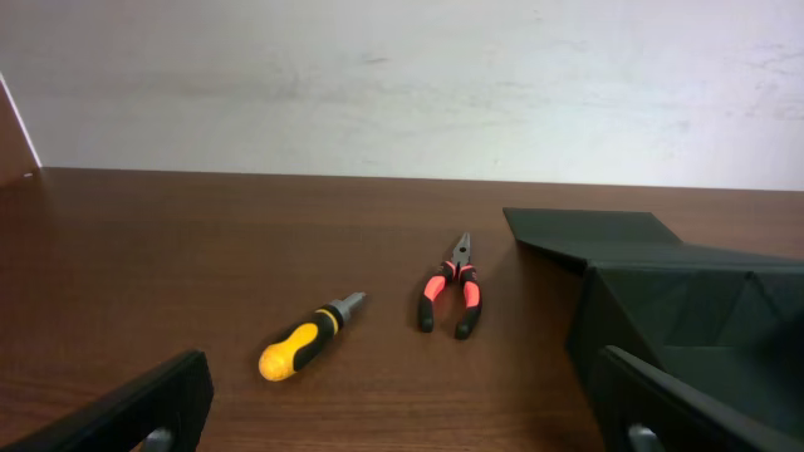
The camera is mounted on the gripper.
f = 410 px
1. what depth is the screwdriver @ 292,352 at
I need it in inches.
11.0 in
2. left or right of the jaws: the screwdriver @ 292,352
left
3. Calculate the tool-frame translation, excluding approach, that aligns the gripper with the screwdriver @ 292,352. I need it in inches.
left 3.0 in, down 5.1 in
